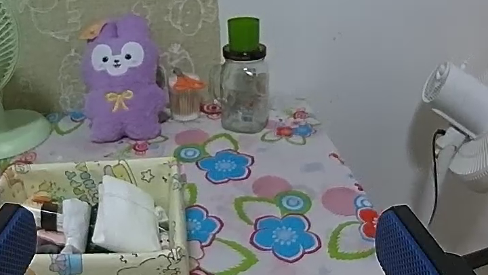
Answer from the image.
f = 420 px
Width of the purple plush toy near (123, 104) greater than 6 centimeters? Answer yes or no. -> Yes
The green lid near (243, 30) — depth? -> 64.7 centimeters
